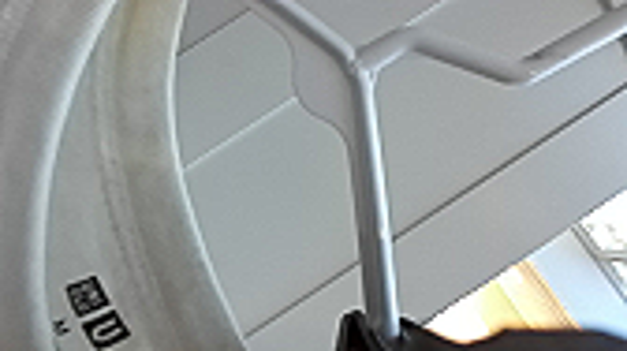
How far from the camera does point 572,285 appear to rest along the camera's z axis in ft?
8.24

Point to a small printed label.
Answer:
[98, 308]

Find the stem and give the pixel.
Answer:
(375, 214)
